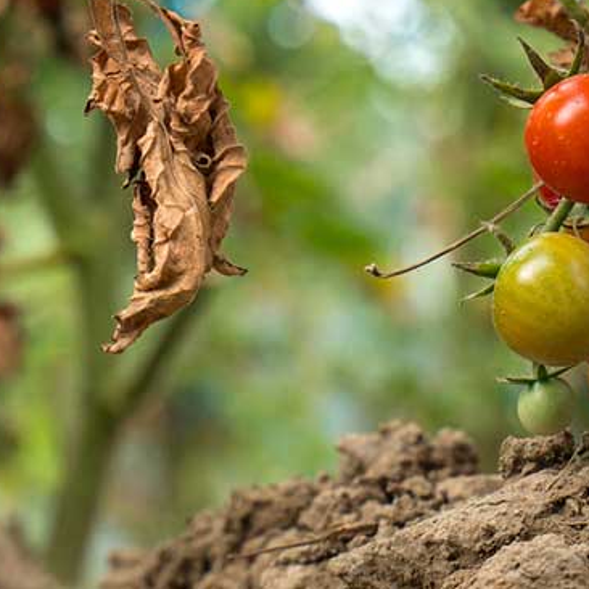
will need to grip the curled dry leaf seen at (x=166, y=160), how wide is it 32 millimeters.
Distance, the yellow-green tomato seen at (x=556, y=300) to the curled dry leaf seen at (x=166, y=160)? 101 millimeters.
